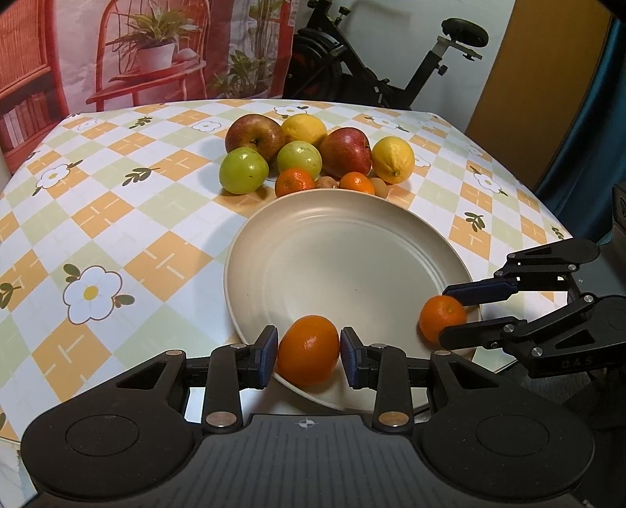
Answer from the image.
Operator: Of pixel (167, 127) and the russet apple near (254, 135), which sits deeper in the scene? Use a full sentence.
Robot: Out of pixel (167, 127) and the russet apple near (254, 135), the one further from the camera is pixel (167, 127).
Operator: Compare the beige plate near (344, 265) with the red apple near (348, 150): which one is closer to the camera? Use a full sentence.
Robot: Comparing the beige plate near (344, 265) and the red apple near (348, 150), the smaller distance from the camera belongs to the beige plate.
Operator: Tell me the distance from the viewpoint to the tangerine near (308, 349). Use a full sentence.
Robot: The tangerine near (308, 349) appears at a camera distance of 14.8 cm.
Operator: Could you estimate how far pixel (423, 381) is from the camera? Use a full sentence.
Robot: From the viewpoint of this photo, pixel (423, 381) is 9.7 cm away.
Operator: What distance is pixel (443, 116) from the camera at? Use a full sentence.
Robot: In camera coordinates, pixel (443, 116) has a depth of 127.8 cm.
Operator: Of pixel (516, 207) and the exercise bike near (352, 70), which sits deeper in the scene? Use a full sentence.
Robot: Between pixel (516, 207) and the exercise bike near (352, 70), the greater distance from the camera belongs to the exercise bike near (352, 70).
Operator: Give me the depth of the tablecloth near (117, 203). Use a full sentence.
Robot: Looking through the camera, the tablecloth near (117, 203) is about 25.2 cm away.
Operator: From the camera's point of view, how much farther is pixel (214, 79) than pixel (492, 90)? Use a full sentence.
Robot: Pixel (214, 79) is farther from the camera than pixel (492, 90) by 23.4 cm.
